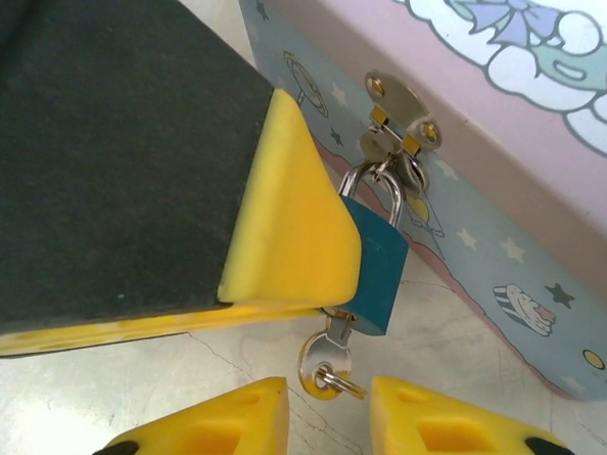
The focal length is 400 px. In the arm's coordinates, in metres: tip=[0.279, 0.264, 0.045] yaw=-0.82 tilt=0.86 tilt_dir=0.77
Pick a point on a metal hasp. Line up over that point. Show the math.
Metal hasp: at (395, 138)
Spot straight below the gripper: (331, 402)
Offset right in the image: about 0.019 m
Offset up in the image: about 0.060 m
Image right, in the arm's axes = (cos(yaw), sin(yaw)) = (cos(-0.82), sin(-0.82)) = (0.682, -0.731)
Image up, in the arm's axes = (-sin(yaw), cos(yaw)) = (0.731, 0.682)
Move = offset right * image right + offset up * image up = 0.019 * (0.682, -0.731) + 0.060 * (0.731, 0.682) = (0.057, 0.027) m
Goal = tip + move = (0.279, 0.264) + (0.057, 0.027) = (0.336, 0.291) m
Distance to move = sqrt(0.057^2 + 0.027^2) = 0.063 m
Lined up to begin with (within 0.02 m)? 0.063 >= 0.02, so no
